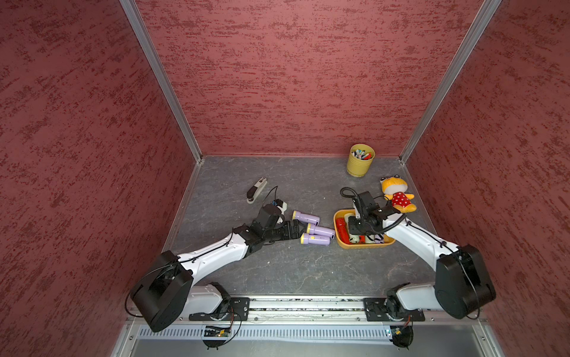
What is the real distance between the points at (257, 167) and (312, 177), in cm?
30.8
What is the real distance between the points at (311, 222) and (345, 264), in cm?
21.5
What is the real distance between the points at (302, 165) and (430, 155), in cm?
63.2
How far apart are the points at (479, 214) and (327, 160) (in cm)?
69.3
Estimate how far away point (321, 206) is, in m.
1.03
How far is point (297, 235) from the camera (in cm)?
73.7
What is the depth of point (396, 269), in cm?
85.1
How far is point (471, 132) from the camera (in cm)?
81.0
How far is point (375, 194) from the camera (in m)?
1.08
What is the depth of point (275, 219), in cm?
67.0
